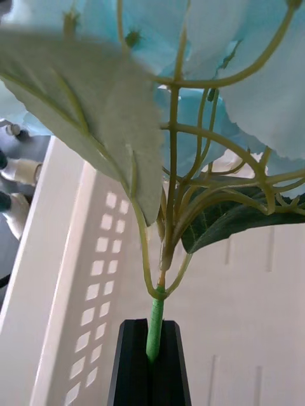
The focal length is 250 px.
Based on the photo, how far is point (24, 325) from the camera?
0.346 metres

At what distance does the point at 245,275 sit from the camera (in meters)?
0.297

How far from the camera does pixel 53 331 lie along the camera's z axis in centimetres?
22.4

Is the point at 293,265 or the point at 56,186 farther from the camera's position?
the point at 56,186

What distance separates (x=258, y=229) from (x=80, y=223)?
0.208 metres

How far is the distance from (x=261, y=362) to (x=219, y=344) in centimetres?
4.6

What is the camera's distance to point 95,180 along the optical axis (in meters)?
0.248

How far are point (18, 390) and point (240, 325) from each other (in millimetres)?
303

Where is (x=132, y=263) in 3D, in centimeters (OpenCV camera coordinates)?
(-2.3, 7.8, 32.3)

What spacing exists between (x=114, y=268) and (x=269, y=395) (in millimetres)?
220

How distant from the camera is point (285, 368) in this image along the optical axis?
0.888 ft

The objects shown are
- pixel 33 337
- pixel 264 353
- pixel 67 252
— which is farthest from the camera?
pixel 33 337

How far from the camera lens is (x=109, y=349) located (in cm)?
30.4

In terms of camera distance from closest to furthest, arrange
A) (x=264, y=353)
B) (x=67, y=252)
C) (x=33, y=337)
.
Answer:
(x=67, y=252)
(x=264, y=353)
(x=33, y=337)

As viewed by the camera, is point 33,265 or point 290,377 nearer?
point 290,377

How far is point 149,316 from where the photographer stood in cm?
30.4

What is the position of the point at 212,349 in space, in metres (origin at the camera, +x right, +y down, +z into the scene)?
(0.072, 0.171, 0.288)

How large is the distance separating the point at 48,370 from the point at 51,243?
0.181m

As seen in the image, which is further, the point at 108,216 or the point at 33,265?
the point at 33,265

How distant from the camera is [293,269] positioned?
11.32 inches

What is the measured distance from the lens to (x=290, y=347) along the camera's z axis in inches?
10.77

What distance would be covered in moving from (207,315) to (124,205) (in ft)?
0.549

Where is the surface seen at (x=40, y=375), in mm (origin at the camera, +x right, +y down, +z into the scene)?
(-98, 154, 219)
